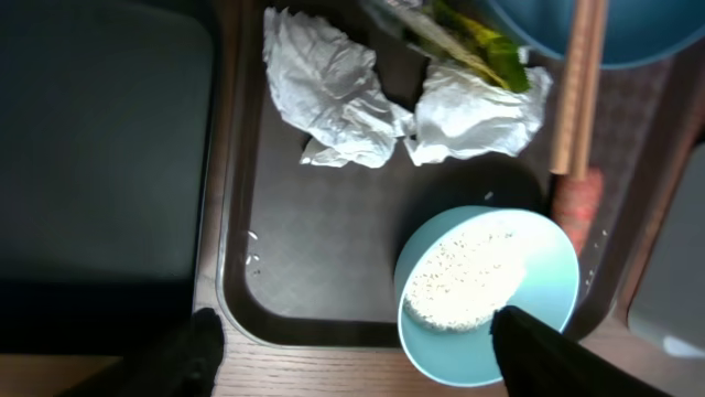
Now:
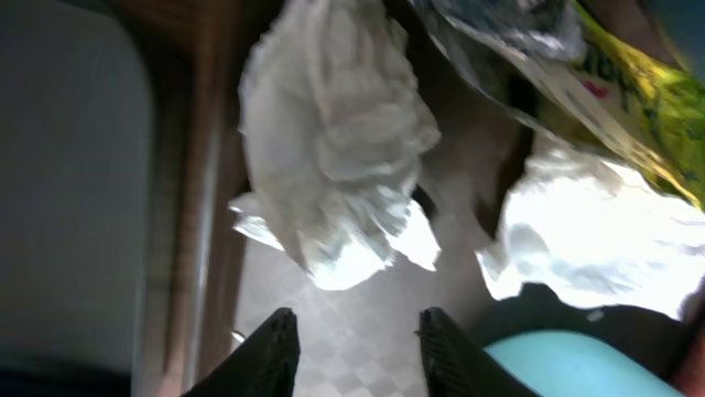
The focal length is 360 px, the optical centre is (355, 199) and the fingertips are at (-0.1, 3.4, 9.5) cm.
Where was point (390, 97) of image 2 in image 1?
[339, 49]
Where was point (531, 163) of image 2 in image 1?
[426, 84]
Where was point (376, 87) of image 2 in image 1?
[329, 49]
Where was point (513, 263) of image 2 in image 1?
[424, 141]
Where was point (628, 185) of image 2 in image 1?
[475, 86]
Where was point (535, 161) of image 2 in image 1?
[427, 82]
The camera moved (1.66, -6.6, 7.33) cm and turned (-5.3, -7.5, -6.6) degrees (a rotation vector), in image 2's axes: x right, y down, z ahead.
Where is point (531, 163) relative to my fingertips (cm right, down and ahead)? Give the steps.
In image 1: (426, 84)
Lens distortion: small
Corrected for the turn = (426, 84) rotated by (5.3, 7.5, 6.6) degrees = (496, 53)
Parallax in y = 53 - 163 = -110 px
Pixels from centre = 53 - 199 = -146 px
Depth = (focal length * move down - pixels from centre * move ahead) / parallax = (360 * (-6.6) - (-146) * 7.33) / (-110) = (-2376 - (-1070.18)) / (-110) = -1305.82 / (-110) = 11.9 cm
Right of the camera = (x - centre x) * depth / focal length = (531 - 355) * 11.9 / 360 = 5.8 cm
Down from the camera = (y - centre y) * depth / focal length = (163 - 199) * 11.9 / 360 = -1.2 cm
From the fingertips = (right, down, depth) - fingertips = (5.8, -1.2, 11.9) - (-0.1, 3.4, 9.5) = (5.9, -4.6, 2.4) cm
Between the fingers? no
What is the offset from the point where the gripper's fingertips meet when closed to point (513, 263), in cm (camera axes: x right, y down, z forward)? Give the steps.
In image 1: (424, 141)
Lens distortion: small
Corrected for the turn = (424, 141) rotated by (5.3, 7.5, 6.6) degrees = (485, 115)
Parallax in y = 115 - 263 = -148 px
Pixels from centre = 115 - 199 = -84 px
Depth = (focal length * move down - pixels from centre * move ahead) / parallax = (360 * (-6.6) - (-84) * 7.33) / (-148) = (-2376 - (-615.72)) / (-148) = -1760.28 / (-148) = 11.9 cm
Right of the camera = (x - centre x) * depth / focal length = (513 - 355) * 11.9 / 360 = 5.2 cm
Down from the camera = (y - centre y) * depth / focal length = (263 - 199) * 11.9 / 360 = 2.1 cm
From the fingertips = (right, down, depth) - fingertips = (5.2, 2.1, 11.9) - (-0.1, 3.4, 9.5) = (5.3, -1.3, 2.4) cm
Between the fingers? no
